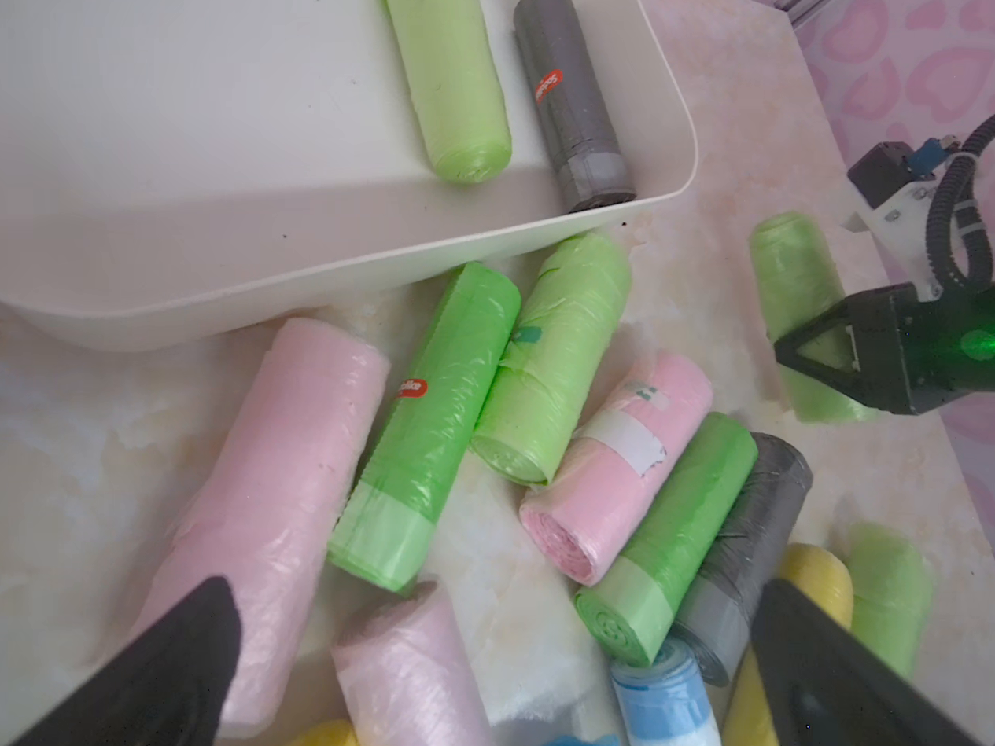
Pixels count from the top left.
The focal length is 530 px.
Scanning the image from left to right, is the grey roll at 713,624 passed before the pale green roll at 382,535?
no

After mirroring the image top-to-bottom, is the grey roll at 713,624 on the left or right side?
right

